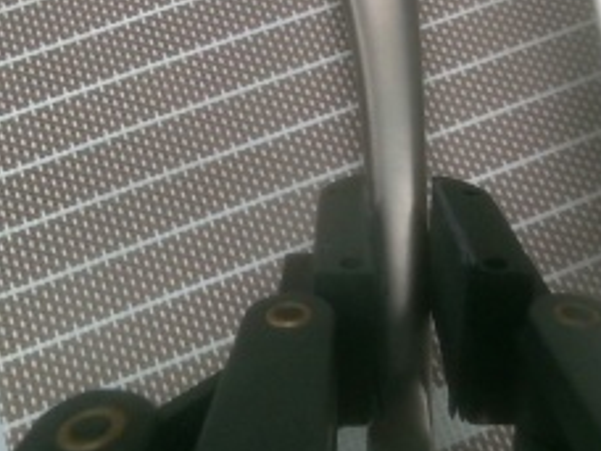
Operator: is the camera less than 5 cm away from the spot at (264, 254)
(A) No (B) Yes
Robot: (A) No
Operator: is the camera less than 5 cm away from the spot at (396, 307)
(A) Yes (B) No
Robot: (B) No
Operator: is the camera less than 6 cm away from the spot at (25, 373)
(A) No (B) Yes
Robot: (A) No
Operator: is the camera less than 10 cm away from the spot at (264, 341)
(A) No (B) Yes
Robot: (B) Yes
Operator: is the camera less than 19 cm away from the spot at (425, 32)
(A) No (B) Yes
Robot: (B) Yes
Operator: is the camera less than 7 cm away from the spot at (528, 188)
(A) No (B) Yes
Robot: (A) No
